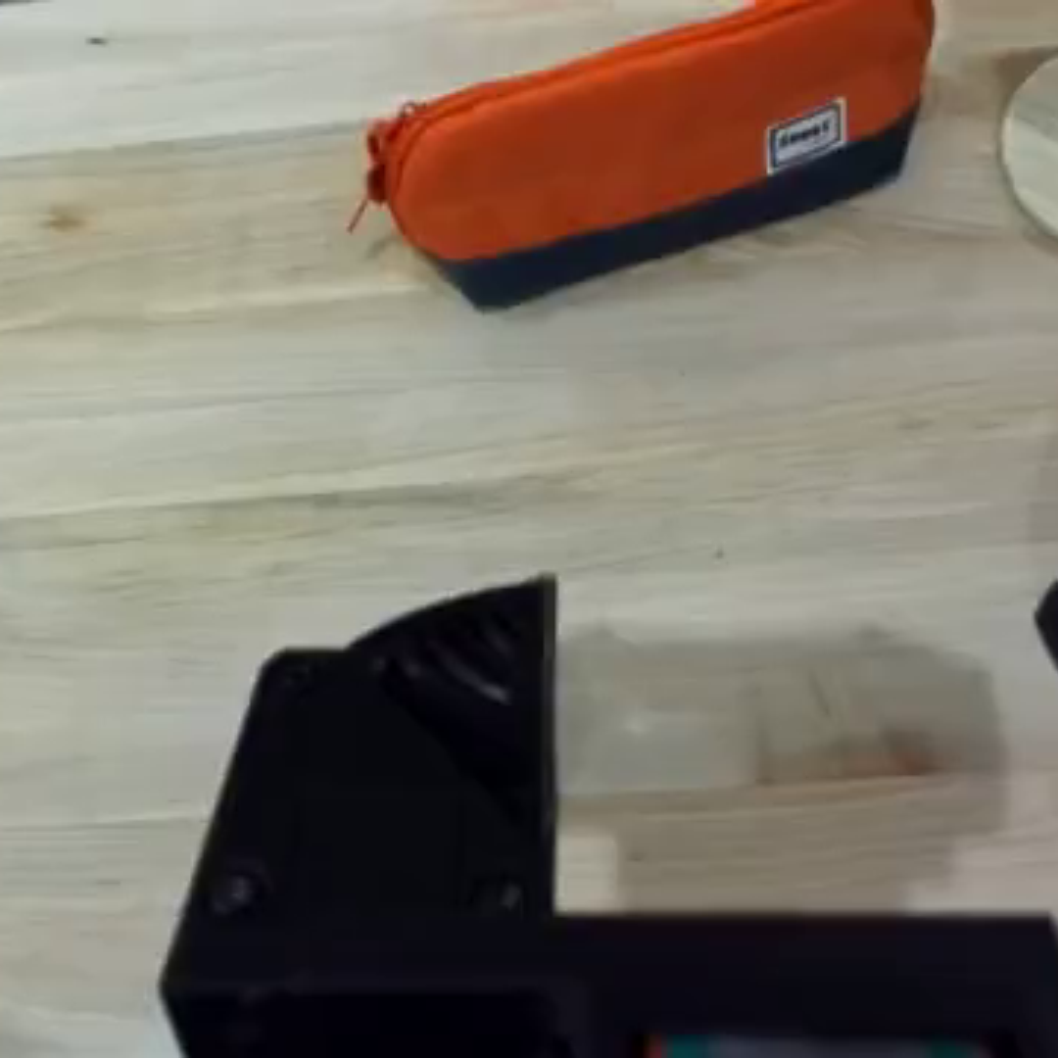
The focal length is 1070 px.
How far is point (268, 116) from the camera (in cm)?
53.9
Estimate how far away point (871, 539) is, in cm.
45.4
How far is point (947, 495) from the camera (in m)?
0.455
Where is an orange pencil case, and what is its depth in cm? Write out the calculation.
Pixel: (656, 142)
Endpoints: (396, 224), (930, 63)
Apparent size = sqrt((930 - 396)^2 + (224 - 63)^2) = 558 px
Physical size ≈ 23.4 cm
Depth = focal length * physical size / apparent size = 1070 * 23.4 / 558 = 44.9 cm
